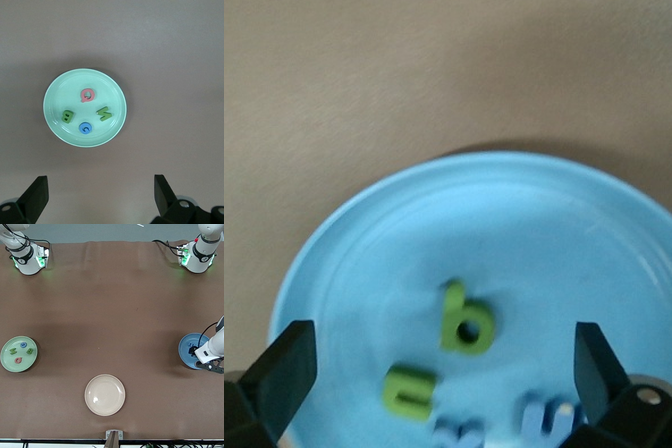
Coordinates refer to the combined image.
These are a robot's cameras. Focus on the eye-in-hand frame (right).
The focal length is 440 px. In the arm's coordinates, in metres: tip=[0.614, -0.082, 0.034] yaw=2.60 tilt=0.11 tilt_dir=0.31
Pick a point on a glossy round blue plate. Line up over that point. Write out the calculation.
Glossy round blue plate: at (651, 244)
Going straight down, the gripper lands at: (453, 311)
Offset right in the picture ≈ 0.083 m
Offset up in the picture ≈ 0.030 m
Picture right, in the arm's axes = (cos(yaw), sin(yaw)) = (cos(2.60), sin(2.60)) = (-0.857, 0.516)
Picture up, in the arm's axes = (-sin(yaw), cos(yaw)) = (-0.516, -0.857)
Move = offset right × picture right + offset up × picture up = 0.083 × (-0.857, 0.516) + 0.030 × (-0.516, -0.857) = (-0.087, 0.017) m
Goal = tip + move = (0.614, -0.082) + (-0.087, 0.017) = (0.527, -0.065) m
Distance to move = √((-0.087)² + 0.017²) = 0.089 m
Lined up to begin with (within 0.02 m)? 0.089 ≥ 0.02, so no
